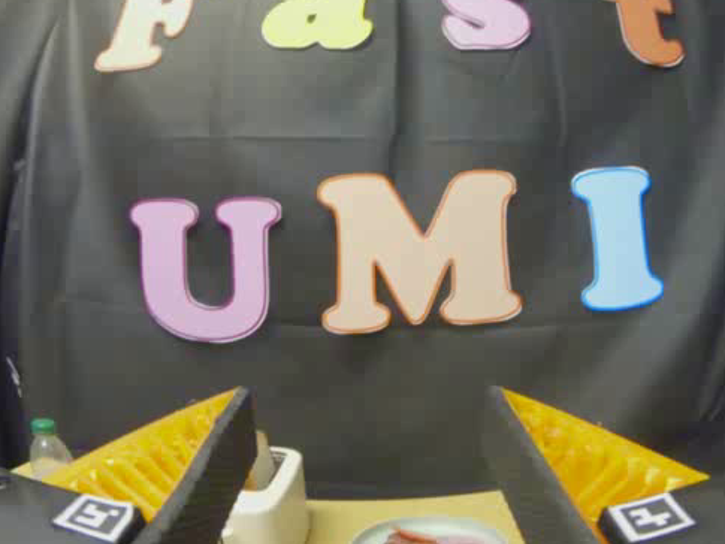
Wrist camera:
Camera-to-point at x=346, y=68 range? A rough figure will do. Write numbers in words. Eight hundred seventy-four millimetres.
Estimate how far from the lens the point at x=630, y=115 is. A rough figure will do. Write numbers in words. Eight hundred thirty-nine millimetres.
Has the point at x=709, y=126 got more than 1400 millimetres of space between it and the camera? Nope.
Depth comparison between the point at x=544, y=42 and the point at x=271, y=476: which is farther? The point at x=544, y=42.
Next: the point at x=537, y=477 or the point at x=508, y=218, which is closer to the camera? The point at x=537, y=477.
